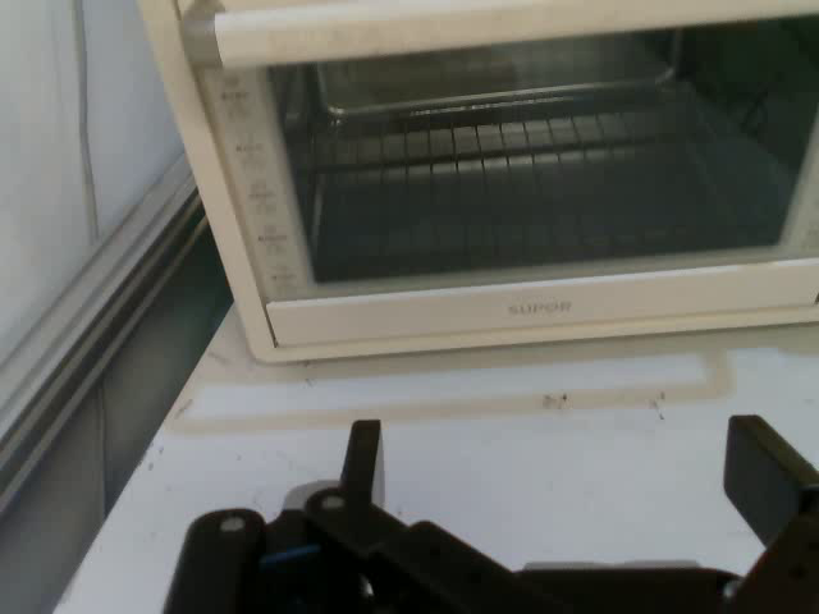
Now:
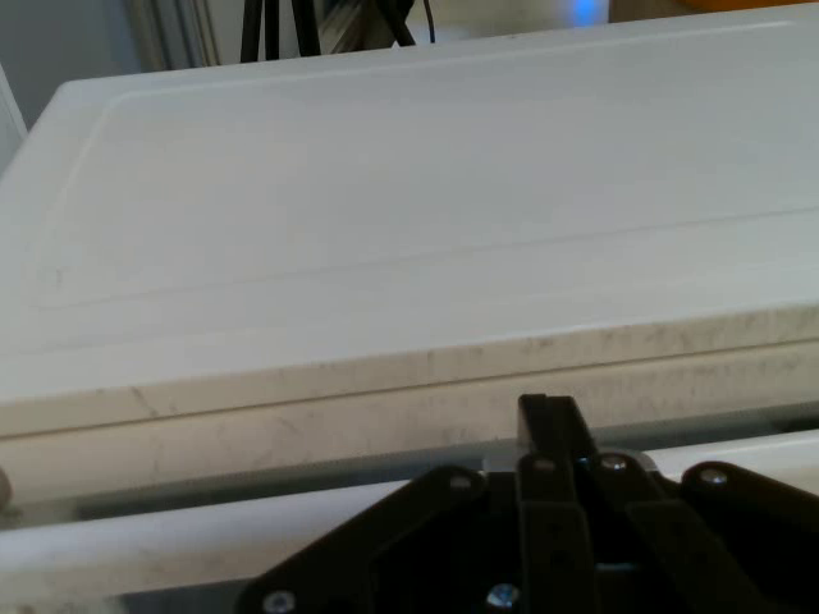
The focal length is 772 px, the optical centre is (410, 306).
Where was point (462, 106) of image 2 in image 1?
out of view
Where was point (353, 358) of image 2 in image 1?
out of view
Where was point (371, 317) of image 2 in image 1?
out of view
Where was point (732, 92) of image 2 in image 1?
out of view
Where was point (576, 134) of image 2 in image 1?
out of view
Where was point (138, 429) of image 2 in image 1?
out of view
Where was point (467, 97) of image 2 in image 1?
out of view
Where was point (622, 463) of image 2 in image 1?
on the gripper
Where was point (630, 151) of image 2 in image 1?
out of view
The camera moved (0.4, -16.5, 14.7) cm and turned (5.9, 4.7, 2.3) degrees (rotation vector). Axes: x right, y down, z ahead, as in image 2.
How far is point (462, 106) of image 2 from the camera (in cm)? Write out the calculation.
Same point in image 1: out of view, so can't triangulate
Depth ~ 42.1 cm
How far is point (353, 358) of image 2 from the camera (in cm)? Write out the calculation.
Same point in image 1: out of view, so can't triangulate
Depth ~ 25.9 cm
